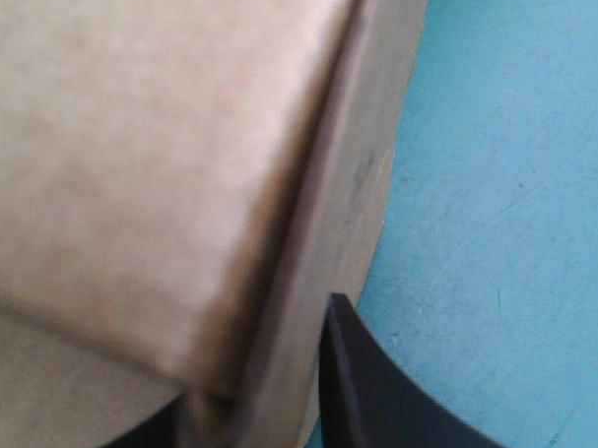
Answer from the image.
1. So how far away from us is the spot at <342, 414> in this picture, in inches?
3.0 inches
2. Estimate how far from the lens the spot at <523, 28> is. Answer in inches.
10.2 inches
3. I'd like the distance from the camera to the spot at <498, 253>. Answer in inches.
8.7 inches
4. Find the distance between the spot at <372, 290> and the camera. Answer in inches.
8.7 inches
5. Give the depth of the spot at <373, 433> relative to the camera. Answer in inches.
2.6 inches
